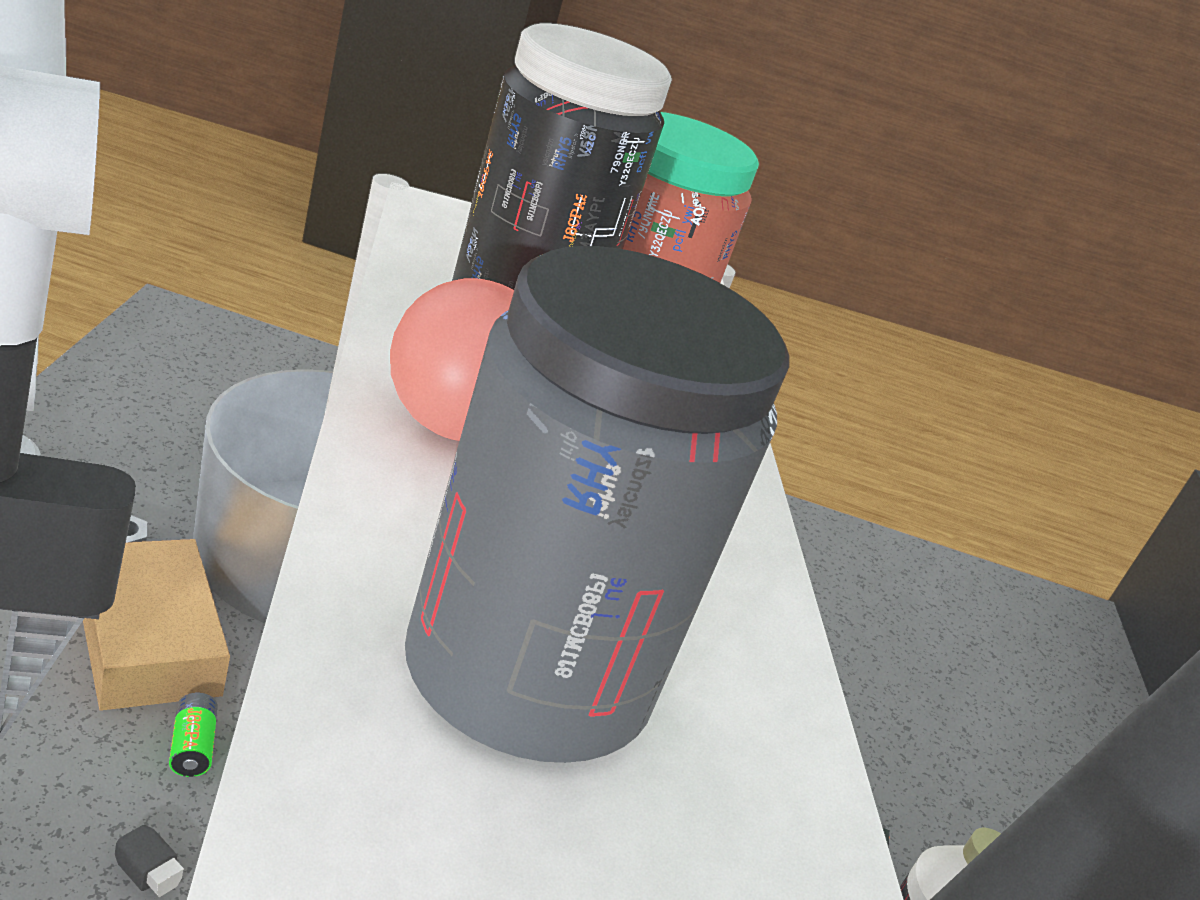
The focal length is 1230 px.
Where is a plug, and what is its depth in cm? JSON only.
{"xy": [148, 860], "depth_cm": 71.0}
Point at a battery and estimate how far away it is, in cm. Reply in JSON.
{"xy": [193, 735], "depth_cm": 78.6}
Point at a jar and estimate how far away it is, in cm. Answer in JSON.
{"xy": [563, 150], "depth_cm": 49.4}
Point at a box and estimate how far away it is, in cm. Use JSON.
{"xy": [158, 630], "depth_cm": 83.2}
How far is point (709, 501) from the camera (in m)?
0.317
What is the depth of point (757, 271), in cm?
348.7
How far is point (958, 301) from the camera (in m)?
3.512
